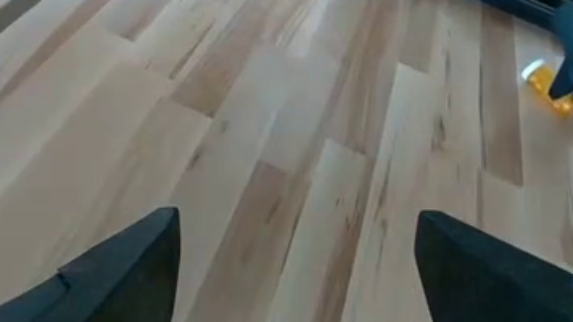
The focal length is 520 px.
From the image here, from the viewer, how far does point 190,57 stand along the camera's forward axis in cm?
43.4

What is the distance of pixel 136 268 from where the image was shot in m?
0.075

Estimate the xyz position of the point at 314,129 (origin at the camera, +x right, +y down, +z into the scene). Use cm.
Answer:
(2.2, -2.6, 42.5)

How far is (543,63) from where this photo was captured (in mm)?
562

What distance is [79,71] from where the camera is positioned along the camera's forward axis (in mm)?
387

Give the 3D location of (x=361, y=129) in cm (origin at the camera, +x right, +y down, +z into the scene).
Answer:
(6.2, -2.7, 44.2)

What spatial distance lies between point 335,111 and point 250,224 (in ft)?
0.472

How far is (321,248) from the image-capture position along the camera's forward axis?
0.356 meters

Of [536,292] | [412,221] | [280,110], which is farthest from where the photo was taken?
[280,110]

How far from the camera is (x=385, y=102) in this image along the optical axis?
0.475 meters

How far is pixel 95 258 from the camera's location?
0.078m

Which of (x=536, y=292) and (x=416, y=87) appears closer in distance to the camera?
(x=536, y=292)

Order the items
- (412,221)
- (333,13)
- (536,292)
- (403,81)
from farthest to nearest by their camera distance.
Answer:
(333,13), (403,81), (412,221), (536,292)

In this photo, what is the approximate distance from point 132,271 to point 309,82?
0.397m

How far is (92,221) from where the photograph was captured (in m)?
0.316

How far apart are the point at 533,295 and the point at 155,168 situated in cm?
30.8

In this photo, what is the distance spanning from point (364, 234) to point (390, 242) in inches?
0.77

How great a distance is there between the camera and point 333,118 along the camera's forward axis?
44.1cm

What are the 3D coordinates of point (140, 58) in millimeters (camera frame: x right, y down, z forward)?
(-118, -83, 415)

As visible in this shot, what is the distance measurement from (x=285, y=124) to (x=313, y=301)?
148 millimetres

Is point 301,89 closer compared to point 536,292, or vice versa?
point 536,292

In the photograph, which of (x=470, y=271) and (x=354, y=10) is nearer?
(x=470, y=271)

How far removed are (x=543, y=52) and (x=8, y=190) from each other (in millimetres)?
585
